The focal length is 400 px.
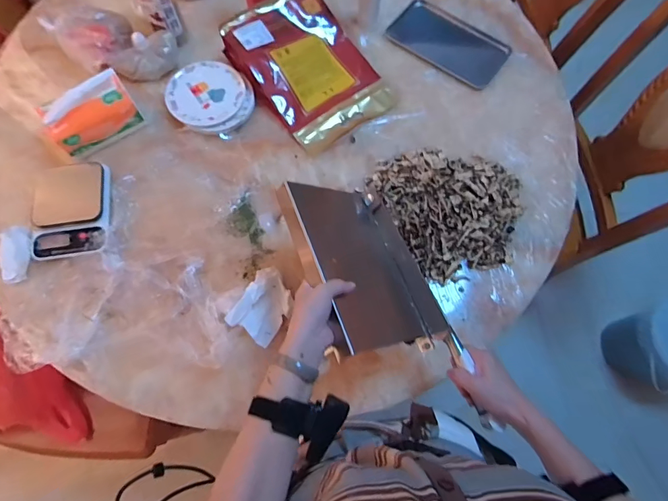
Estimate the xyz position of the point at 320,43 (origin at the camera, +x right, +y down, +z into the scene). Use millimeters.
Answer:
(-29, -445, 870)

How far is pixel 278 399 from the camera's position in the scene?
42.8 cm

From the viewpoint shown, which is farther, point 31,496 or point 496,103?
point 31,496

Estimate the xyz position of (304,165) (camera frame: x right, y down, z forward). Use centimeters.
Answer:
(-5.9, -17.0, 80.8)

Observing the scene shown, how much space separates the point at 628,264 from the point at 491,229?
795 millimetres

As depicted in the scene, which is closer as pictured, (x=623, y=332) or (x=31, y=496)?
(x=623, y=332)

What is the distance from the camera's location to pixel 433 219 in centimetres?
73.1

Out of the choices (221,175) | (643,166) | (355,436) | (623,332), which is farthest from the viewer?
(623,332)

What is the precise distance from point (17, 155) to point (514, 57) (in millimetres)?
1071

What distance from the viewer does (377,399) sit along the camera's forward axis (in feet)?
2.23

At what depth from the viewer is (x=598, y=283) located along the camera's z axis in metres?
1.34

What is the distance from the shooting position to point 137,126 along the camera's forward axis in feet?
2.67

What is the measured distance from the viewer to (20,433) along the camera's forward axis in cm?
87.0

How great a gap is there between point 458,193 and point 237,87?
497mm

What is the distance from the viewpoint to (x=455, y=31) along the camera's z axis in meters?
0.94

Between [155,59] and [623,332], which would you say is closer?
[155,59]

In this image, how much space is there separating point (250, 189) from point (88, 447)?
70.3cm

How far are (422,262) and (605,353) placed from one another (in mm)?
1119

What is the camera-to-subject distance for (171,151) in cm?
80.6

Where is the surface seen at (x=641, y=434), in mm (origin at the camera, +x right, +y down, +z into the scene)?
(1082, 650, 1424)

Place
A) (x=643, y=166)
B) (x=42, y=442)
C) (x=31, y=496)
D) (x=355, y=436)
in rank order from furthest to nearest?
1. (x=31, y=496)
2. (x=643, y=166)
3. (x=42, y=442)
4. (x=355, y=436)

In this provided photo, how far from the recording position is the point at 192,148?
2.656 ft

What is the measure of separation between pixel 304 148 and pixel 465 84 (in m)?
0.39
